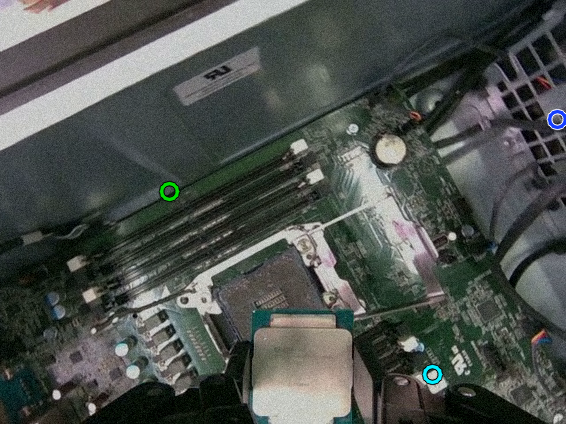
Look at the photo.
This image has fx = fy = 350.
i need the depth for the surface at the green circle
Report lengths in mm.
221 millimetres
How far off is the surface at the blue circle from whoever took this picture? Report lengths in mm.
213 millimetres
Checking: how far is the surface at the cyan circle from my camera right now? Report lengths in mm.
224 millimetres
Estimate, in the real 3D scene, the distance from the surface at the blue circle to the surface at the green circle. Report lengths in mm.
244 millimetres
